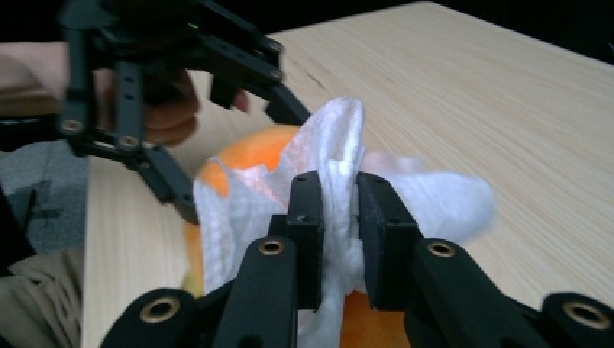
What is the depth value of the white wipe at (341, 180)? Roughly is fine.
~10 cm

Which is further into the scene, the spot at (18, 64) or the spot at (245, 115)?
The spot at (245, 115)

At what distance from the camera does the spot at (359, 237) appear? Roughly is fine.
~9 cm

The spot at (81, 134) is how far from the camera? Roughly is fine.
~14 cm

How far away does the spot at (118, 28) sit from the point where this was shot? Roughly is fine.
~16 cm

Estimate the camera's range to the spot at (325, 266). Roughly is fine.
~9 cm

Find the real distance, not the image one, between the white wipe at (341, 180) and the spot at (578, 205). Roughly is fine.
~24 cm

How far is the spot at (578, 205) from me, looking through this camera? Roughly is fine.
~24 cm

